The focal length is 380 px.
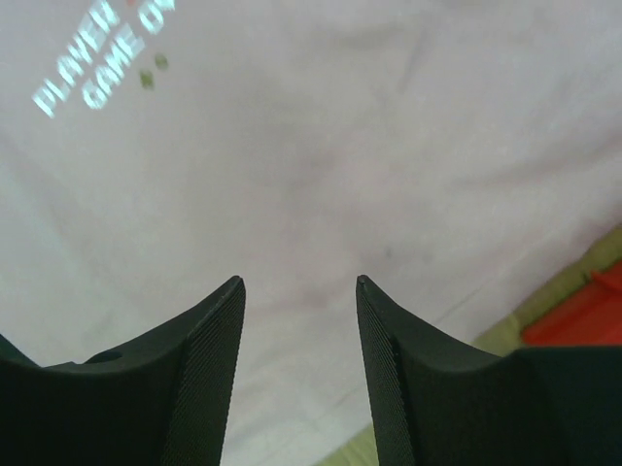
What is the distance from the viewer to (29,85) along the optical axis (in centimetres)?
23.9

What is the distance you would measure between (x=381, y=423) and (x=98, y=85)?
0.25 meters

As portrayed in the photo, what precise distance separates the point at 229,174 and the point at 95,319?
150 mm

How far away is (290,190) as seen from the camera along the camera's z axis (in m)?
0.24

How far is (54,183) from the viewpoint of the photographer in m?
0.25

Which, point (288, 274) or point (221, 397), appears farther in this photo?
point (288, 274)

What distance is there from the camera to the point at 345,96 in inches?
8.98

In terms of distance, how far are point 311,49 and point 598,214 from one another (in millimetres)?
202

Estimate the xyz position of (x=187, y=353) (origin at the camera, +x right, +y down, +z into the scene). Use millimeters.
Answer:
(-28, 26, 84)

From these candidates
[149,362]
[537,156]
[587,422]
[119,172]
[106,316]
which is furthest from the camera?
[106,316]

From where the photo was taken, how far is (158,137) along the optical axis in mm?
241

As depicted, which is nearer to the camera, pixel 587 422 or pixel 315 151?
pixel 587 422

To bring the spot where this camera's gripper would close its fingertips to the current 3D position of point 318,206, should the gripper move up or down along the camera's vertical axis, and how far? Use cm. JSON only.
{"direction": "up", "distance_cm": 3.8}

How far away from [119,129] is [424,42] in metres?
0.20

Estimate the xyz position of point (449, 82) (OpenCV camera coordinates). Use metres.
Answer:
(0.080, -0.090, 0.222)

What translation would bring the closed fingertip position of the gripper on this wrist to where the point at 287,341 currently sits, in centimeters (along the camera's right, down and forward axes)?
(-1.3, 5.5, 12.0)

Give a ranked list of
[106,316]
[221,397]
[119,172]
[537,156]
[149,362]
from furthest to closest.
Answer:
1. [106,316]
2. [119,172]
3. [537,156]
4. [221,397]
5. [149,362]

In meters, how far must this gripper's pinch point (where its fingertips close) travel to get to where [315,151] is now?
0.11

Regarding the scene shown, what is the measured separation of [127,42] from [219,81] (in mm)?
60

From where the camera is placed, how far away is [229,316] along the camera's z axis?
12.4 cm

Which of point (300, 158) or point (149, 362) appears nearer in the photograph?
point (149, 362)

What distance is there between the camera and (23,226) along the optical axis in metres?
0.26

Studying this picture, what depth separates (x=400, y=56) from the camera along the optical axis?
221 millimetres

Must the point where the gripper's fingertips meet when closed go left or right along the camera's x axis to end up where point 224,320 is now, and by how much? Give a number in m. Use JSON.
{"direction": "left", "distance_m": 0.021}

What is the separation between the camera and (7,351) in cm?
28.9

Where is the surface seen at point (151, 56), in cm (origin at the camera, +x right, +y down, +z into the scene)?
(-9.9, -10.9, 23.0)

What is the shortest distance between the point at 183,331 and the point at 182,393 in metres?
0.02
